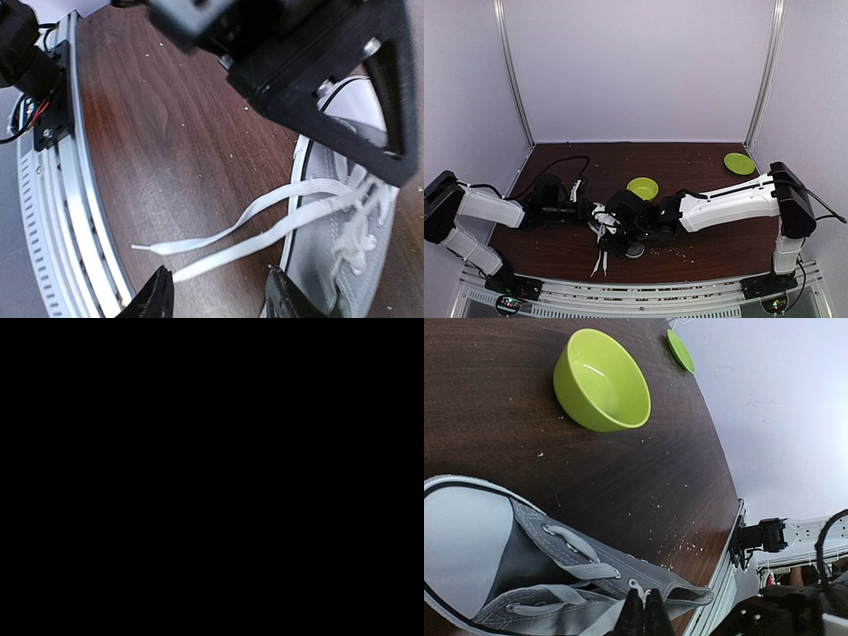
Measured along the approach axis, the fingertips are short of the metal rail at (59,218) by 93 millimeters.
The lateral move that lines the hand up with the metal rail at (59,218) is 173 millimeters left.
